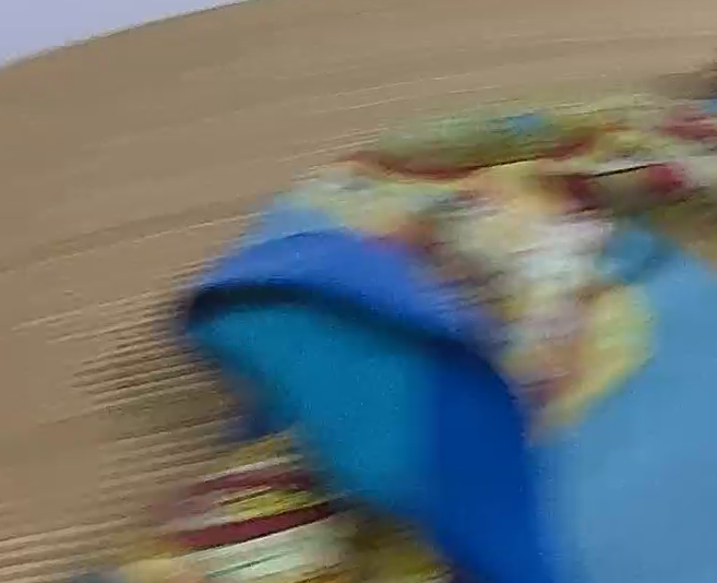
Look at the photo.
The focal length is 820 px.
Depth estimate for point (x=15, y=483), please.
The depth of point (x=15, y=483) is 11.6 in.

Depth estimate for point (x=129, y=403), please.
The depth of point (x=129, y=403) is 12.6 in.

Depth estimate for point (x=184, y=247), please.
The depth of point (x=184, y=247) is 15.6 in.

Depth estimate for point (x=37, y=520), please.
The depth of point (x=37, y=520) is 11.0 in.

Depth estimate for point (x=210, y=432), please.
The depth of point (x=210, y=432) is 11.8 in.

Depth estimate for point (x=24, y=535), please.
The depth of point (x=24, y=535) is 10.8 in.

